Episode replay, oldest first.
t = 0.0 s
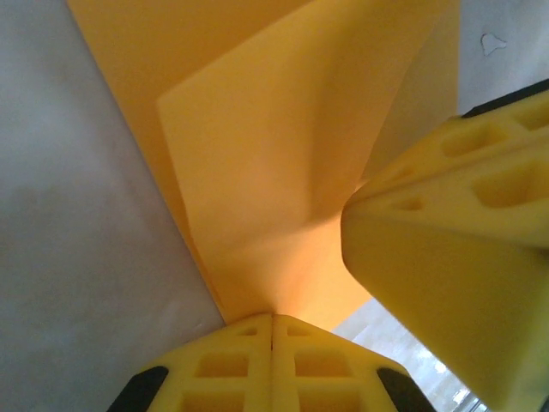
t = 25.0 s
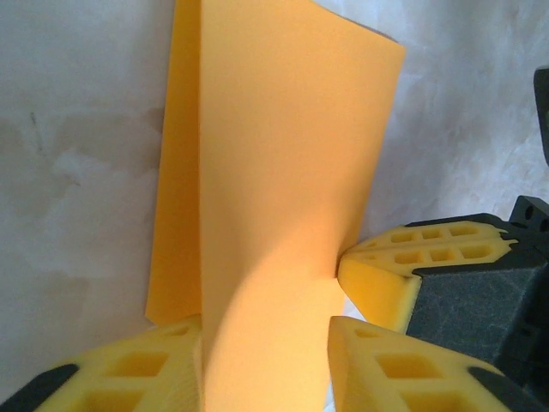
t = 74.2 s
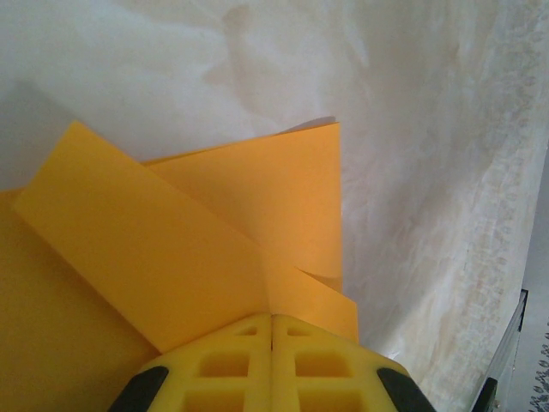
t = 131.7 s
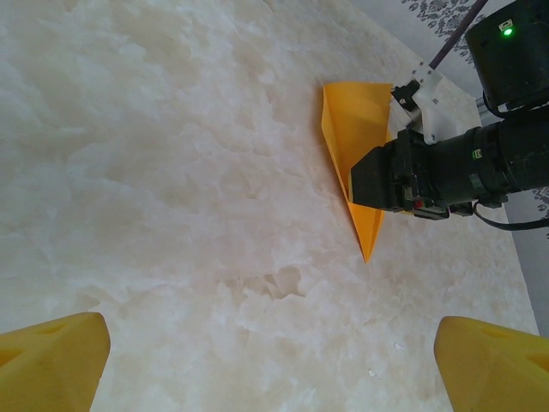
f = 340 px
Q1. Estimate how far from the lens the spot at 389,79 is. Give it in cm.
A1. 51.8

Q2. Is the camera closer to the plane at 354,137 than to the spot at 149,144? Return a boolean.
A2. false

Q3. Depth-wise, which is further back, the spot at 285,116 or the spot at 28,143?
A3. spot at 285,116

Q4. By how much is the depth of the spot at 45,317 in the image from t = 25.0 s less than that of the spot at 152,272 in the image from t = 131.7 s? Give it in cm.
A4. 14.1

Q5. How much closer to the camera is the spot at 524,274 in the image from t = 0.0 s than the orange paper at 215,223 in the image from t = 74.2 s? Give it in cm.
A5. 3.4

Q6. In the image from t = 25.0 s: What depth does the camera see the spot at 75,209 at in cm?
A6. 7.8

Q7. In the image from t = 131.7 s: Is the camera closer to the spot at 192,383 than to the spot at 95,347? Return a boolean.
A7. false

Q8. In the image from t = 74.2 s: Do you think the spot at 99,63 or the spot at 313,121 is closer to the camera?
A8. spot at 99,63

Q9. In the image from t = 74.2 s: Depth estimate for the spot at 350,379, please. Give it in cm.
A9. 6.0

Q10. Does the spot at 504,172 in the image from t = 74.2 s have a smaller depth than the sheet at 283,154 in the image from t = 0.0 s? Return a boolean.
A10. false

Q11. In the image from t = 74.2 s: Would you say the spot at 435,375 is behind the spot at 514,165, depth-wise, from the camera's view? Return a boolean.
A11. false

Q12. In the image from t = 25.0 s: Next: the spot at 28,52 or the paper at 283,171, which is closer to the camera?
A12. spot at 28,52

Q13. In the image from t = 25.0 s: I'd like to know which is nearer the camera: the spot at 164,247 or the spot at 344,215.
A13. spot at 164,247

